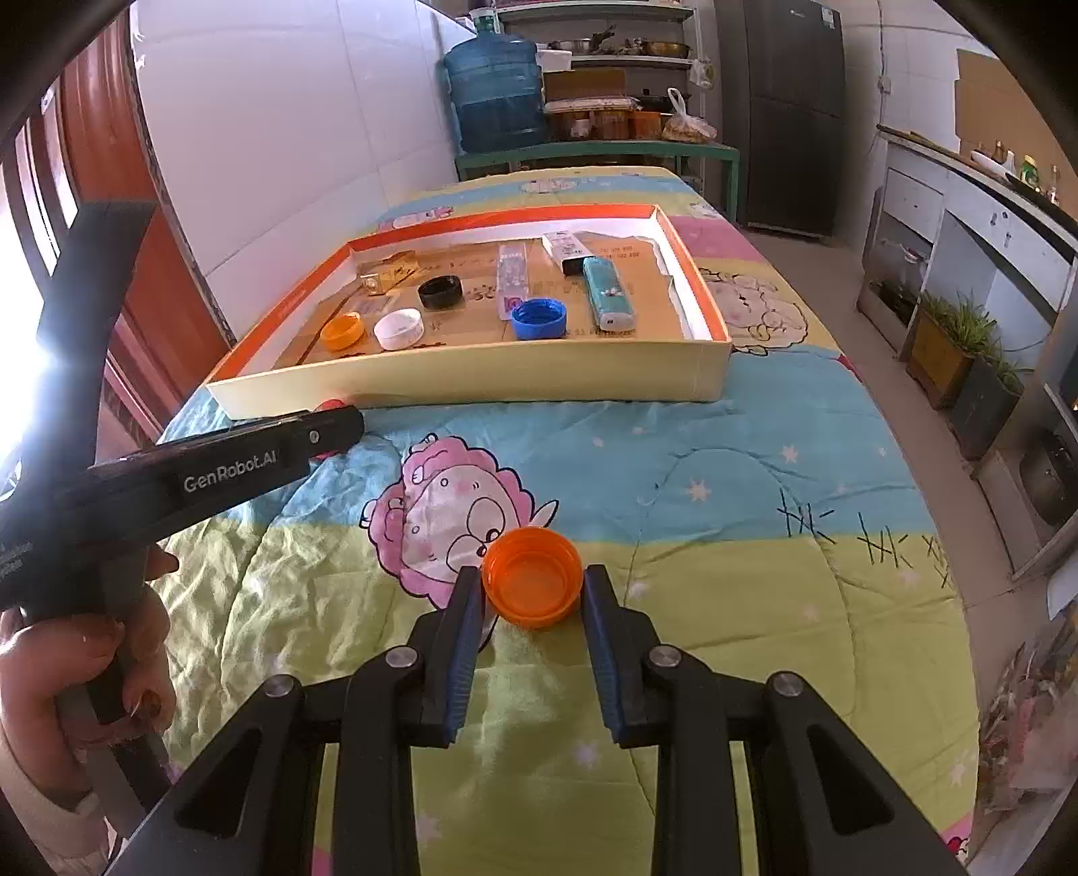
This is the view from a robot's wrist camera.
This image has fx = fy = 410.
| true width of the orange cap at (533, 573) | 3 centimetres |
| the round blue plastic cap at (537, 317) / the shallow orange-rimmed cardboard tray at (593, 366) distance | 7 centimetres |
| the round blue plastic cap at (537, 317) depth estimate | 23 centimetres |
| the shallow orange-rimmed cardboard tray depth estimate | 17 centimetres |
